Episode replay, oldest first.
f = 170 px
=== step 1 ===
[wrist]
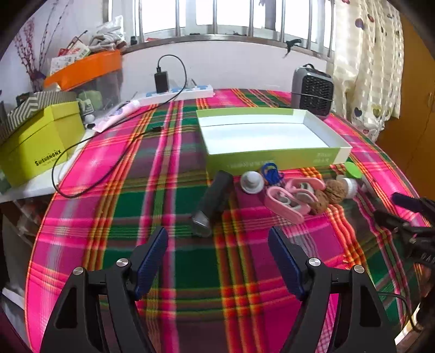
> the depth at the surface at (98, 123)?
I'd estimate 32.3 cm.
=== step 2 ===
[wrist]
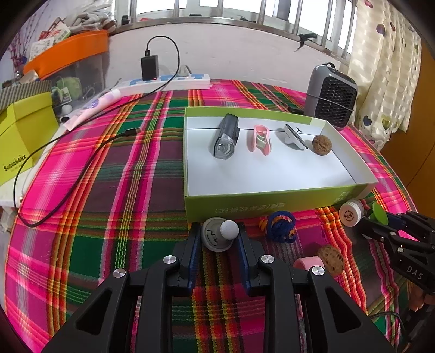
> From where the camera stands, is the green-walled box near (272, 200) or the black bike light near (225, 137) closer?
The green-walled box is nearer the lens.
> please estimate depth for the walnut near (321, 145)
Depth: 20.5 cm.
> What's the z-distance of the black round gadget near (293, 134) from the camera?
20.3 cm.
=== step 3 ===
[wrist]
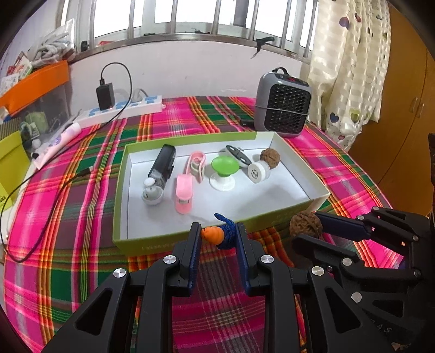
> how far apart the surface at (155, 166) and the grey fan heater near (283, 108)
I'd say 24.9 cm.
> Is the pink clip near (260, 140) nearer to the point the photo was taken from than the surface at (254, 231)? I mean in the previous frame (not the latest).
no
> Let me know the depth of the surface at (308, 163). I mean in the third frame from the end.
That's 21.3 cm.
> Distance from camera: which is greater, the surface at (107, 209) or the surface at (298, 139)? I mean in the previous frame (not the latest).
The surface at (298, 139) sits farther back.
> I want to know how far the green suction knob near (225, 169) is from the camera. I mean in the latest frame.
19.3 cm, roughly.
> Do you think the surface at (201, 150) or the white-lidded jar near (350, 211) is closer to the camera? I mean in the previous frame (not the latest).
It looks like the white-lidded jar near (350, 211) is nearer.
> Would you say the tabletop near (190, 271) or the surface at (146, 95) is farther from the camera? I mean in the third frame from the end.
That would be the surface at (146, 95).
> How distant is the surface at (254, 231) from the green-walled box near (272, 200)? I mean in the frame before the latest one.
About 3.2 cm.
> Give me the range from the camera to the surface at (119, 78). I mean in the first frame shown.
Depth: 48.0 cm.
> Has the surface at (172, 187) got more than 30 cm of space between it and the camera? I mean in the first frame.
no
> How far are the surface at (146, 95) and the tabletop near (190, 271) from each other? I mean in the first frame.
Best guess: 50.0 cm.
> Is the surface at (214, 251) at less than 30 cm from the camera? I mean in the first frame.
yes
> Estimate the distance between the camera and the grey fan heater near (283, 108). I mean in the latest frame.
27.8 cm.
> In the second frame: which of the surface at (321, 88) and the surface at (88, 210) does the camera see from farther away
My answer is the surface at (321, 88).
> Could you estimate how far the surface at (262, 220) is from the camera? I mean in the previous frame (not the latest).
Maybe 13.8 cm.
